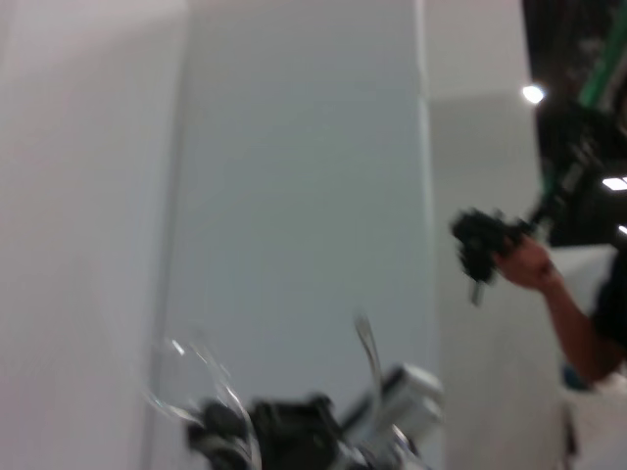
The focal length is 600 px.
The range from the camera to the spot at pixel (349, 27) is 95.4 cm.
The spot at pixel (283, 239) has a depth from the camera of 87.0 cm.
The distance between the lens and the spot at pixel (368, 117) is 89.9 cm.
The spot at pixel (17, 159) is at a depth of 59.5 cm.
The spot at pixel (108, 95) lies at a distance from the spot at pixel (52, 153) of about 15.5 cm.
Along the camera's viewing axis, the spot at pixel (108, 95) is 77.3 cm out.
